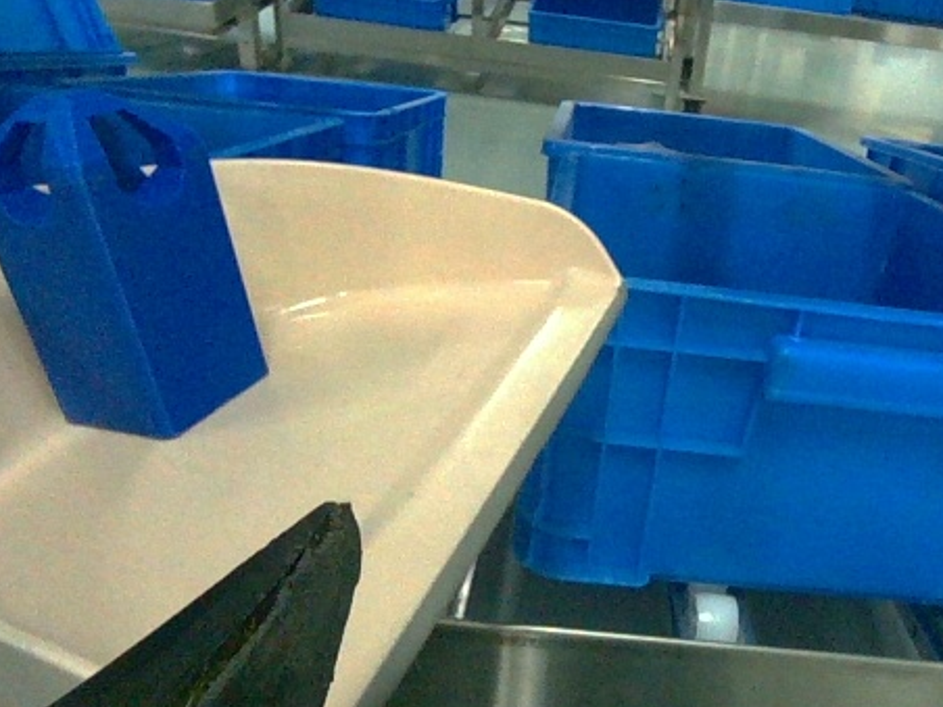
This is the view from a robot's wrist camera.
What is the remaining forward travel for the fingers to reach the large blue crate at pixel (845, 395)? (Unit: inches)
Approx. 9.6 inches
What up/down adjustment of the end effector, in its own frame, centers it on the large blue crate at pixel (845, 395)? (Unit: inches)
Down: 4.8 inches
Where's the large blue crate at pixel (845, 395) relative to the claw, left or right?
Right
